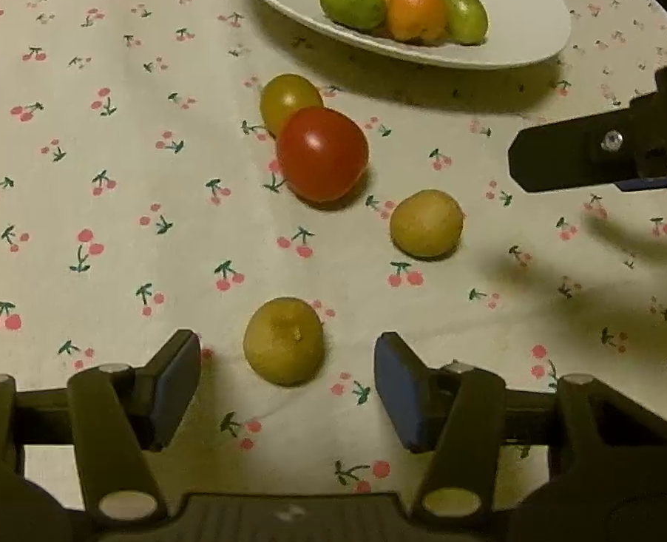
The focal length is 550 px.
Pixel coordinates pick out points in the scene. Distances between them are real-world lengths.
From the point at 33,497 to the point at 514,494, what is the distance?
0.155 metres

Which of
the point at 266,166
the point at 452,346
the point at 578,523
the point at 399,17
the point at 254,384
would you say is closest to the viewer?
the point at 578,523

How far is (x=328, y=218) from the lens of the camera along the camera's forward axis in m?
0.224

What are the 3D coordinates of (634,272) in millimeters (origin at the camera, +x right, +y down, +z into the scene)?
(144, 4, 236)

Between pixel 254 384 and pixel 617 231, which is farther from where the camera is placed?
pixel 617 231

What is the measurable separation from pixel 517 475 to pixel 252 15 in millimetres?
271

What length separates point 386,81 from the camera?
0.931ft

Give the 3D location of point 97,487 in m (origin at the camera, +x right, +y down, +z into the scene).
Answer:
(-0.031, 0.030, 0.065)

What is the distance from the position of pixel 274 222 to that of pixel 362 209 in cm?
3.9

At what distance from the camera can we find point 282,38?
0.935 ft

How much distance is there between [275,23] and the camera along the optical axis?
0.956ft

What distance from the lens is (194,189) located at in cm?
21.7

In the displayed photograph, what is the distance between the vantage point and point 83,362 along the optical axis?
0.558 feet

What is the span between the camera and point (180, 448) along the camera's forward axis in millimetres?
162

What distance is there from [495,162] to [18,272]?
218mm

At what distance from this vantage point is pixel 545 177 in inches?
5.99

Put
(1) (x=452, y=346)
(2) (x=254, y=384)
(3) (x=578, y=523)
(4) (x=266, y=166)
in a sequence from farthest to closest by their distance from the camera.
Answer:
1. (4) (x=266, y=166)
2. (1) (x=452, y=346)
3. (2) (x=254, y=384)
4. (3) (x=578, y=523)

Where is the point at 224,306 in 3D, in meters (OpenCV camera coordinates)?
(-0.038, 0.013, 0.192)

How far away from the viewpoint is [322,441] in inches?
6.76

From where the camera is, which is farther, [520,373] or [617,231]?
[617,231]

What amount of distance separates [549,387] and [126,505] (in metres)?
0.171

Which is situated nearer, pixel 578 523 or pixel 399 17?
pixel 578 523

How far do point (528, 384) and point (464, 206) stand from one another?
3.38 inches
